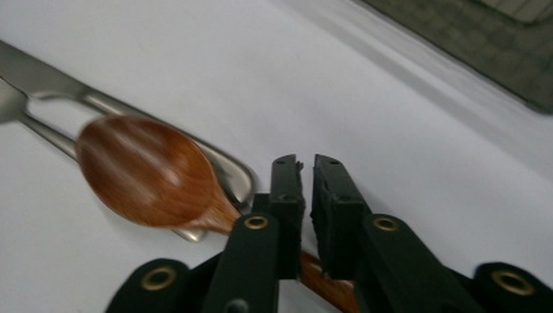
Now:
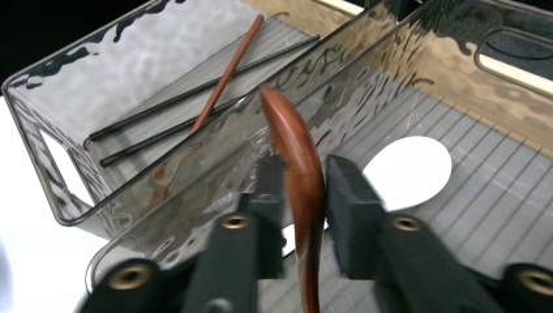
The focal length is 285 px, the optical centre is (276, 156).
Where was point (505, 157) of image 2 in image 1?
out of view
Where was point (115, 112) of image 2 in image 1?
out of view
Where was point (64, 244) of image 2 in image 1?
out of view
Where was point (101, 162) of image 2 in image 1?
out of view
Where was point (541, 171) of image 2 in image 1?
out of view
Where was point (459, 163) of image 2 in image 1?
out of view
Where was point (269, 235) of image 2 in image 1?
on the gripper
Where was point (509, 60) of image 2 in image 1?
out of view
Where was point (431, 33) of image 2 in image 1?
out of view
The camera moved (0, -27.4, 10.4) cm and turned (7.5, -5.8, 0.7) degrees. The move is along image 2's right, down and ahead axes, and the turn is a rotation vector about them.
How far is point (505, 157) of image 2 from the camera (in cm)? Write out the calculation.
Same point in image 1: out of view, so can't triangulate
Estimated depth ≈ 19.1 cm
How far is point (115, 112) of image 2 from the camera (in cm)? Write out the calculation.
Same point in image 1: out of view, so can't triangulate
Estimated depth ≈ 27.0 cm
